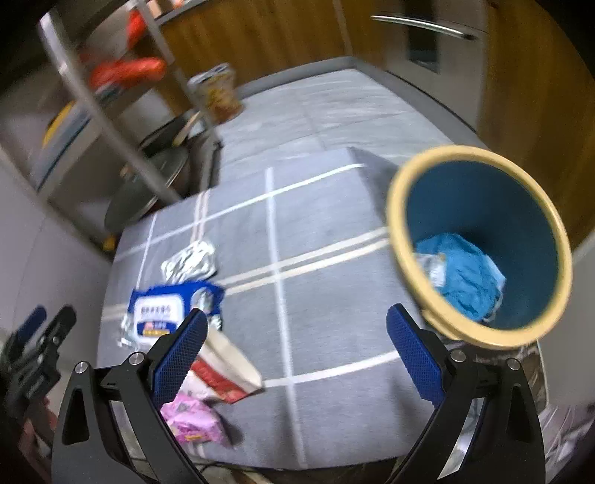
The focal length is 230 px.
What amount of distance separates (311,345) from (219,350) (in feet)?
0.290

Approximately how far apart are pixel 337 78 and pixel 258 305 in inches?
53.68

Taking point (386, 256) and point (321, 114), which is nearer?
point (386, 256)

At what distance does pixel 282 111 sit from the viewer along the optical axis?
95.9 cm

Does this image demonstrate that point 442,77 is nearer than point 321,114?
Yes

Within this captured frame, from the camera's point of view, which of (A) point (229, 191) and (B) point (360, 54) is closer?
(A) point (229, 191)

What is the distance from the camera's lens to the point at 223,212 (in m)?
0.334

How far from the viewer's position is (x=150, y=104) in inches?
36.47

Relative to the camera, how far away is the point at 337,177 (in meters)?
0.305

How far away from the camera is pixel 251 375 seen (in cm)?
19.4

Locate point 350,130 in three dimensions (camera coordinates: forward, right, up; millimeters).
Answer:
(741, 187, 415)

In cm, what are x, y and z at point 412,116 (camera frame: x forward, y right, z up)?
(71.3, 44.8, 50.5)

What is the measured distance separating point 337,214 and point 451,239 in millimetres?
251

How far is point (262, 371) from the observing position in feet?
0.659

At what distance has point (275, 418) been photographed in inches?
6.74

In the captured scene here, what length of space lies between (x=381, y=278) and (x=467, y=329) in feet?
0.328

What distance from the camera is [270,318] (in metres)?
0.230
